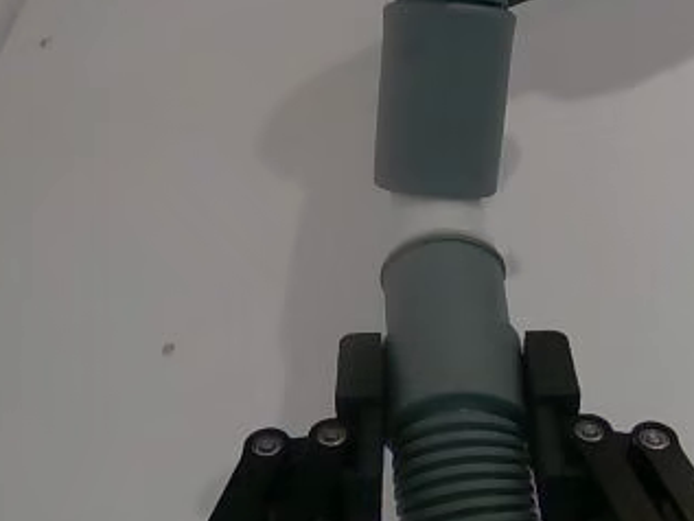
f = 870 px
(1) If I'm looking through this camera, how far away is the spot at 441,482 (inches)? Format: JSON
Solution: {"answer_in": 5.9}
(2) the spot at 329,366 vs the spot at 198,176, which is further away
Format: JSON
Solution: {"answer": "spot at 198,176"}
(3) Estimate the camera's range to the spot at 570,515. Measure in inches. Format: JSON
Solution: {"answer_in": 5.7}
